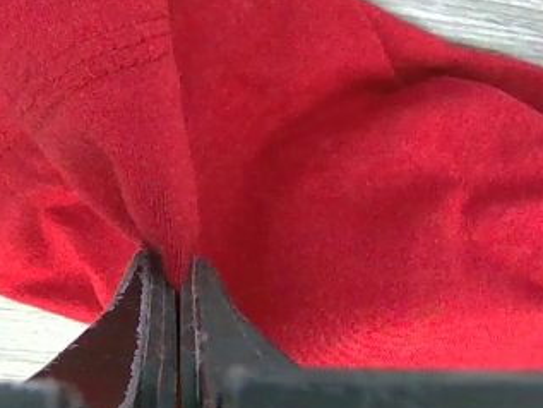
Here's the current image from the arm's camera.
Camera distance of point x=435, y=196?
~8.2 inches
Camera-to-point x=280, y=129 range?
~8.2 inches
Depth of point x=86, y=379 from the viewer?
~3.1 inches
